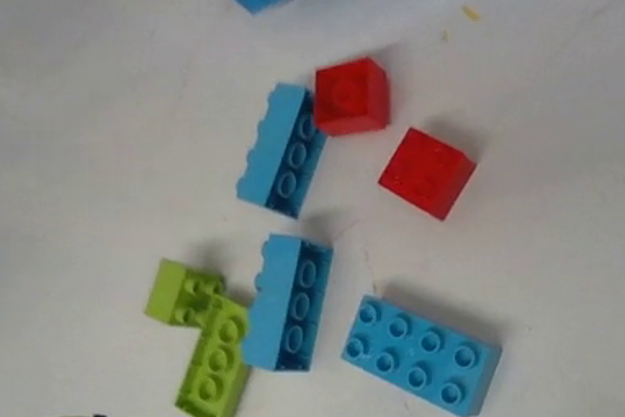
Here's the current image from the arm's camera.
Down or up in the picture: which way must the red square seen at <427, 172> go to end up at the light blue brick seen at <418, 354>?
A) down
B) up
Answer:
A
Is the light blue brick seen at <418, 354> too wide for a 60 mm grip?
A) No
B) Yes
Answer:
A
Does the red square span less than 20 mm in width?
A) No
B) Yes
Answer:
A
